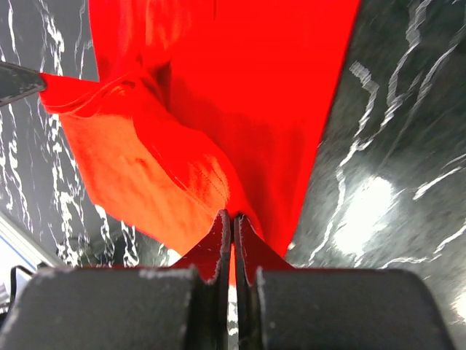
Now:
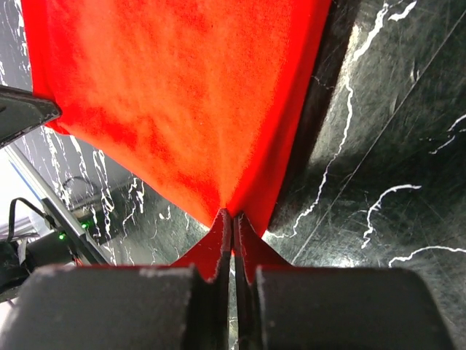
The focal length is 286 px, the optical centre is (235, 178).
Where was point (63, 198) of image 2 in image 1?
[69, 260]
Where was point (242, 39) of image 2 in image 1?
[275, 152]
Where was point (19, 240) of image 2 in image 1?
hidden
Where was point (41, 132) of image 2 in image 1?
[54, 201]
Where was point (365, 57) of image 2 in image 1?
[347, 164]
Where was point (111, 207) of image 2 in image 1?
[135, 262]
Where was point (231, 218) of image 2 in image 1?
on the gripper
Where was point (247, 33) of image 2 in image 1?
[278, 148]
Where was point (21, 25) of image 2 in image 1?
[56, 118]
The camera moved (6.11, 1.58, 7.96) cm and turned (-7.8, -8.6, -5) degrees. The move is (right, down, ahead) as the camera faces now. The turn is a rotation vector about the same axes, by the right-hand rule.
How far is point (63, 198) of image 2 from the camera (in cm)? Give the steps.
Same point in image 1: (69, 260)
Lens distortion: small
Corrected for the turn = (69, 260) rotated by (7.8, 8.6, 5) degrees = (121, 203)
Parallax in x = 121 - 63 = 58 px
Pixels from centre = 121 - 235 = -114 px
Depth = (focal length · move right - pixels from centre · move ahead) / parallax = (286 · 6.11 - (-114) · 7.96) / 58 = (1747.46 - (-907.44)) / 58 = 2654.9 / 58 = 45.8 cm
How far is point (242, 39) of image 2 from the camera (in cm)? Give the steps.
Same point in image 1: (275, 152)
Lens distortion: small
Corrected for the turn = (275, 152) rotated by (7.8, 8.6, 5) degrees = (325, 116)
Parallax in x = 325 - 242 = 83 px
Pixels from centre = 325 - 235 = 90 px
Depth = (focal length · move right - pixels from centre · move ahead) / parallax = (286 · 6.11 - 90 · 7.96) / 83 = (1747.46 - 716.4) / 83 = 1031.06 / 83 = 12.4 cm
